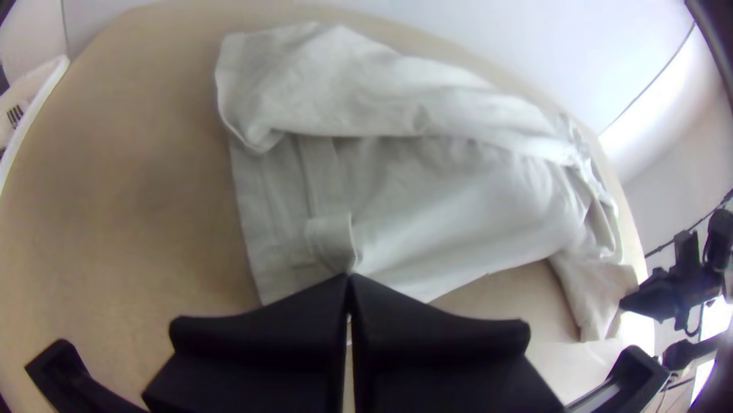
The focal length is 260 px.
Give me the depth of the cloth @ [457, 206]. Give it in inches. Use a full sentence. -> Seen from the camera, the cloth @ [457, 206] lies at a depth of 6.9 in.
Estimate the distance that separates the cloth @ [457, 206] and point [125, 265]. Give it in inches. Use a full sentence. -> The direct distance between the cloth @ [457, 206] and point [125, 265] works out to 8.7 in.
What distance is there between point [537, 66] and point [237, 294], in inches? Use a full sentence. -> The 3D distance between point [537, 66] and point [237, 294] comes to 31.1 in.
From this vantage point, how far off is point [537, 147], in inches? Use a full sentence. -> In camera coordinates, point [537, 147] has a depth of 9.8 in.
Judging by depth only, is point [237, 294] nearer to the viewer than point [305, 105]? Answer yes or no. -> Yes.
